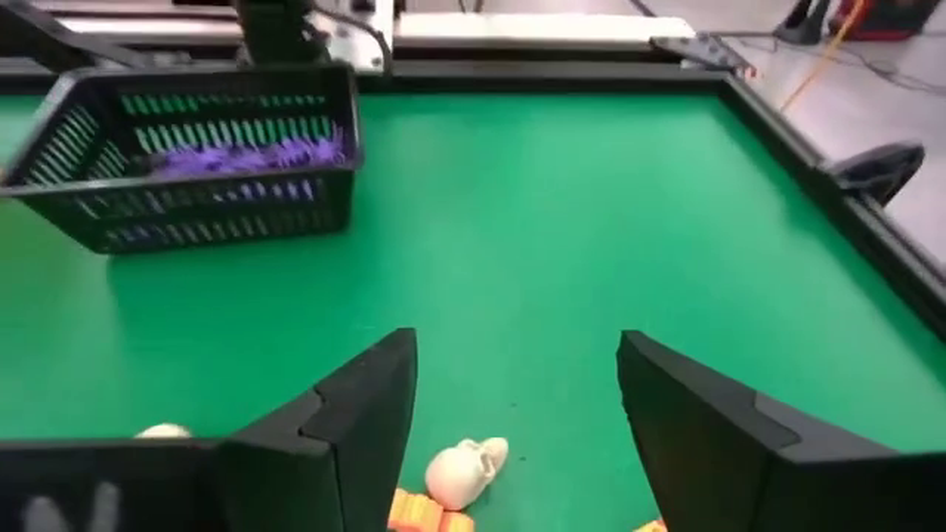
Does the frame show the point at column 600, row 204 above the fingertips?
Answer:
yes
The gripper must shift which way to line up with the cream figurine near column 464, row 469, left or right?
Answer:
left
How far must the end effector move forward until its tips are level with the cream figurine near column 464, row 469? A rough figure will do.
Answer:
roughly 38mm
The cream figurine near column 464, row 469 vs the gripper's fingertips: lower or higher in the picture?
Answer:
lower
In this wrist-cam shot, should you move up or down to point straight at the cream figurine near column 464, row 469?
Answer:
down
